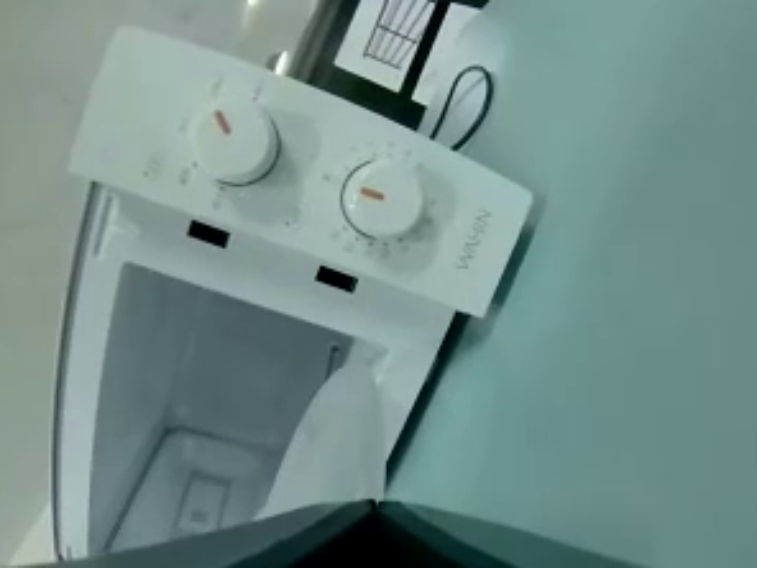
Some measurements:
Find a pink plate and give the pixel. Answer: pink plate not visible
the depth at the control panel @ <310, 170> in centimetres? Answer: ~19.6 cm
